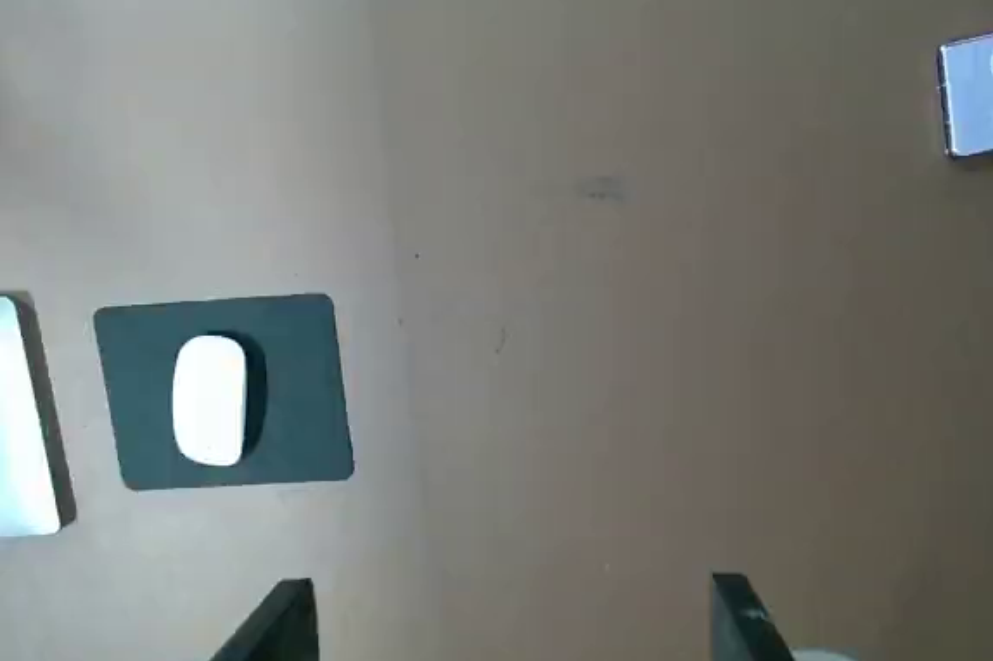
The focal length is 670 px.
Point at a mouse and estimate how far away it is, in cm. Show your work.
Position in the image: (210, 372)
Edges: (209, 334), (209, 464)
Span in pixels = 464 − 334 = 130 px
Physical span ≈ 11.0 cm
Distance from the camera = focal length × physical span ÷ span in pixels = 670 × 11.0 ÷ 130 = 56.7 cm
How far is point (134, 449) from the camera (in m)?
0.587
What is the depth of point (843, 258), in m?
0.548
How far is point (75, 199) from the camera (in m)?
0.554
